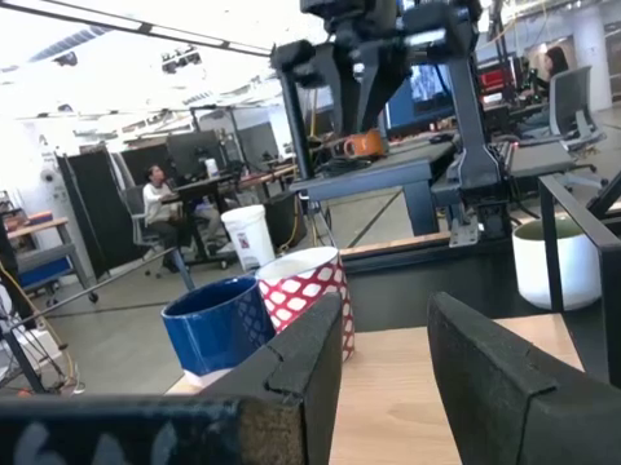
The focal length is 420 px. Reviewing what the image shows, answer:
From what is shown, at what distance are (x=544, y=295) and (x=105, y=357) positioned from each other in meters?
3.12

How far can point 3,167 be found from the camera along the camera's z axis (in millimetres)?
4607

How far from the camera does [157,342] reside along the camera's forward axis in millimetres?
2961

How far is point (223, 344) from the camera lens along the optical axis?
1.372 feet

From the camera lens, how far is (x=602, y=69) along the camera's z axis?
3656 mm

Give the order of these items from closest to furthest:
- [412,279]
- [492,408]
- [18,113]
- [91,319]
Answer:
[492,408]
[412,279]
[91,319]
[18,113]

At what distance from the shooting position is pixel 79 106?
4.86 m

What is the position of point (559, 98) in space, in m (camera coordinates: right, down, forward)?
(1.860, -1.002, 2.965)

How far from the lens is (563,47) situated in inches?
145.09

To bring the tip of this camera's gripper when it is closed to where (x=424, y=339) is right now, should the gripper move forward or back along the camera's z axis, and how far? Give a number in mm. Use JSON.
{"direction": "forward", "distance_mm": 295}

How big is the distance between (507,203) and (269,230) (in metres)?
3.57

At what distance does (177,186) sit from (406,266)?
4109 millimetres

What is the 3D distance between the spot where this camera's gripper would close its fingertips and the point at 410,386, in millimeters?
259

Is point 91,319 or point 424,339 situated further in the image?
point 91,319

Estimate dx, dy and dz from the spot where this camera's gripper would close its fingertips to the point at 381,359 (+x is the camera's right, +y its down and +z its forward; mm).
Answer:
(47, 100, 281)

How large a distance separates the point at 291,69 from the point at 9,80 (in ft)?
17.42

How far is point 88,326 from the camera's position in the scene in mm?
3785

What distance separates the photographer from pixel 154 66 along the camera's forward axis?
5.03 metres

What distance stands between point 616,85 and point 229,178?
12.593 ft

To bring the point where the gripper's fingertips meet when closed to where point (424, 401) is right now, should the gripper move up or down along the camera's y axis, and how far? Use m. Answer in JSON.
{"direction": "down", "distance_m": 0.109}

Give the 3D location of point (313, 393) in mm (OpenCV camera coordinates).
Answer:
(1, 25, 64)

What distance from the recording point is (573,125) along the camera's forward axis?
122.16 inches

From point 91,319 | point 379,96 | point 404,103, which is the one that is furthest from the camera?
point 91,319

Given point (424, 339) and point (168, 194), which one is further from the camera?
point (168, 194)

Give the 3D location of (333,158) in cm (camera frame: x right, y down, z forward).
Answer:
(7.5, -23.7, 133.9)

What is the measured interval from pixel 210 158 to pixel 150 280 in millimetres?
1509
